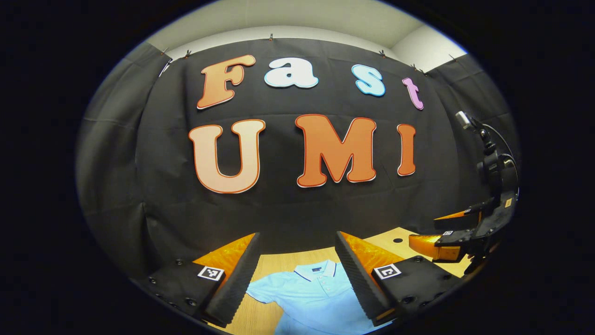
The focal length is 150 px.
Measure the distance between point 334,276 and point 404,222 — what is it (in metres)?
0.558

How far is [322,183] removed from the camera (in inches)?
23.20

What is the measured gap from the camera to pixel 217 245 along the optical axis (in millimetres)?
564

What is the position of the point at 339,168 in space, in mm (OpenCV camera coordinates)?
(169, 5, 591)

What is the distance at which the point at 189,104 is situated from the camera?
0.534 meters

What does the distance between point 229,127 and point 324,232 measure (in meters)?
0.671

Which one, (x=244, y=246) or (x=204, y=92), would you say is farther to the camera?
(x=204, y=92)

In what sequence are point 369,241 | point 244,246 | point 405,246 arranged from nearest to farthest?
point 244,246, point 405,246, point 369,241

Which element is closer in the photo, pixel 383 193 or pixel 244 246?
pixel 244 246

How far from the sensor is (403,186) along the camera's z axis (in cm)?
62.9

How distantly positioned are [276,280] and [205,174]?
1.854 ft

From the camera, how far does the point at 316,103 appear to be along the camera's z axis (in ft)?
1.916

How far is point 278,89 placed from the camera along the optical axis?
1.863 ft

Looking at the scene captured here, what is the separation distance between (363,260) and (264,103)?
645 mm

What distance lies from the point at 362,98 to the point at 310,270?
90.0cm

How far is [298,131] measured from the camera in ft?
1.894

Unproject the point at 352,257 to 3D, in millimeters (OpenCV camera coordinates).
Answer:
(42, 77, 90)

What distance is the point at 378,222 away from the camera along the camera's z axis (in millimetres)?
649

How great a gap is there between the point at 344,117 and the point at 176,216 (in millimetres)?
936

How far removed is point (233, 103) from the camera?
55.5cm

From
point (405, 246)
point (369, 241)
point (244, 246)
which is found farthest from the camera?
point (369, 241)

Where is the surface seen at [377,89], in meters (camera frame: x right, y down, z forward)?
(0.426, -0.473, 0.611)

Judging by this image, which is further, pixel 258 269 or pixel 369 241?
pixel 369 241
